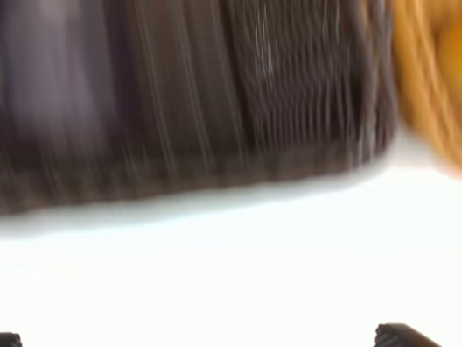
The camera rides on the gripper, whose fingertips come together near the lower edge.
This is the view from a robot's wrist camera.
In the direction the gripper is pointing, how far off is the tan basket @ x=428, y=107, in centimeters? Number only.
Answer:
14.0
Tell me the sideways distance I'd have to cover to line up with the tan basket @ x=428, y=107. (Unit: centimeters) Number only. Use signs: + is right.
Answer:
10.7
